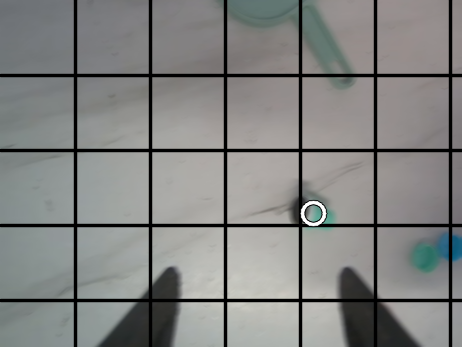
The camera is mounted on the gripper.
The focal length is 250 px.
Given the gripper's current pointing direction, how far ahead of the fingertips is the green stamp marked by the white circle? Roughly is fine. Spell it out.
ten centimetres

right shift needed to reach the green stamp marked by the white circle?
yes

